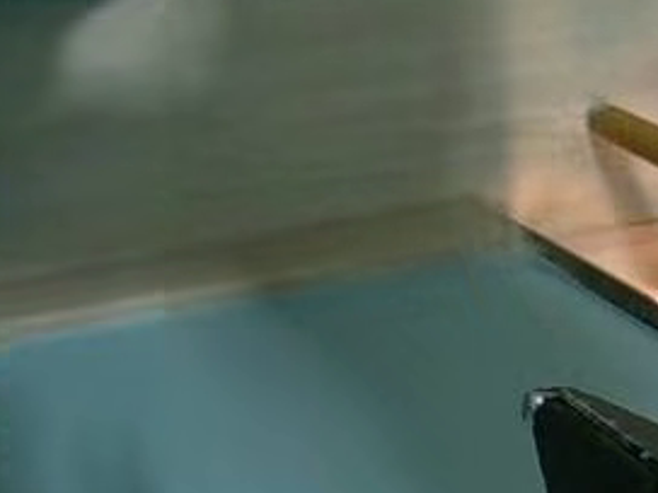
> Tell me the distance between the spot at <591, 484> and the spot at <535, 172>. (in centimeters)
70.2 cm
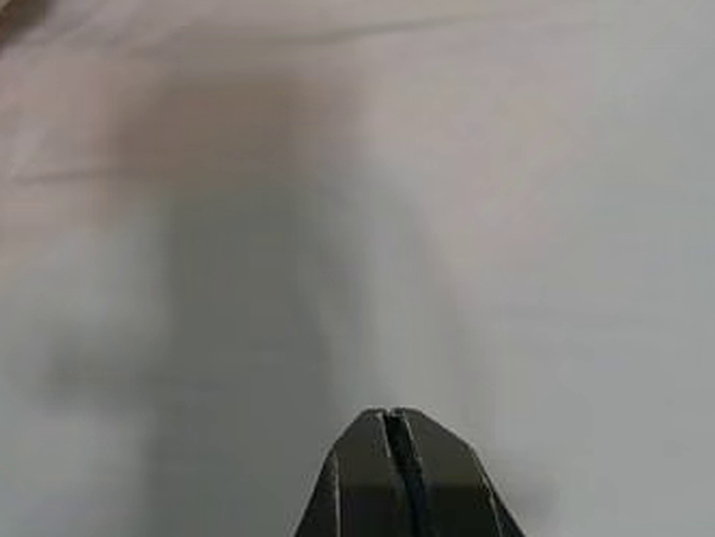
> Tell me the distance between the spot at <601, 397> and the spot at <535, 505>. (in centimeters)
2.9 cm
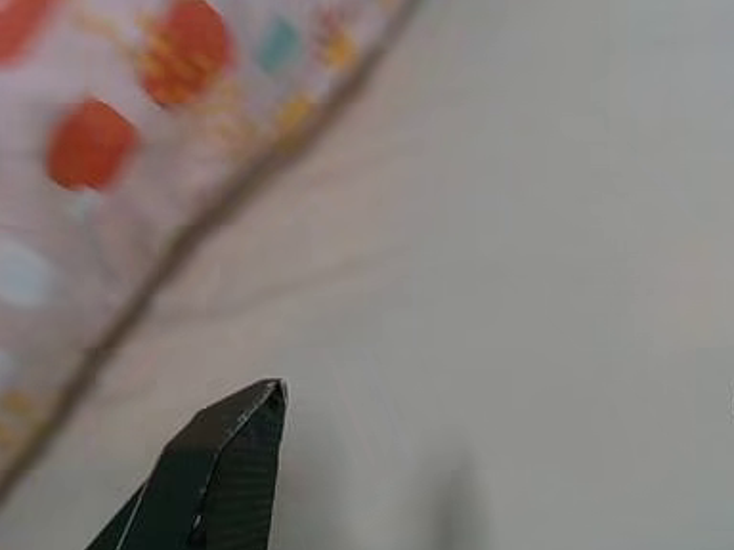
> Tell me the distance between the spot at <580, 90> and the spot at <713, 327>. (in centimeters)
11.8 cm
